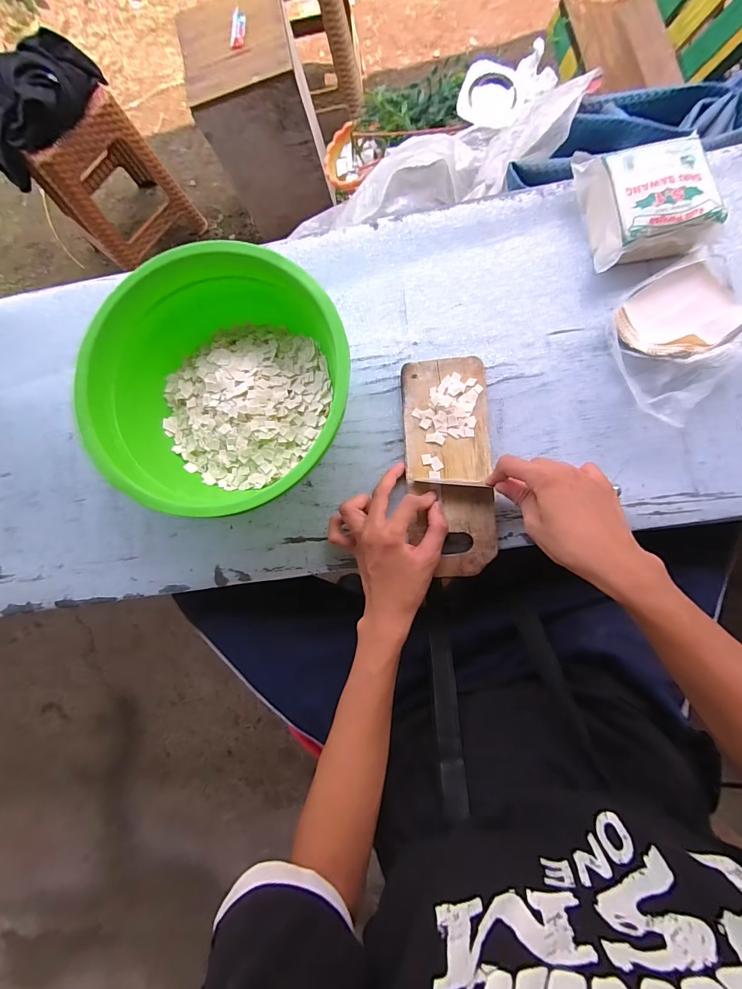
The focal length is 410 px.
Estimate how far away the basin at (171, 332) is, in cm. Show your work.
Edges: (74, 375), (350, 375)
True size ≈ 28.5 cm
Size in the image = 350 - 74 = 276 px
Depth = focal length · true size / size in the image = 410 · 28.5 / 276 = 42.3 cm
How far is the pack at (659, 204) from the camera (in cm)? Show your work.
Edges: (581, 215), (716, 184)
True size ≈ 14.5 cm
Size in the image = √((716 - 581)² + (215 - 184)²) = 139 px
Depth = focal length · true size / size in the image = 410 · 14.5 / 139 = 42.8 cm
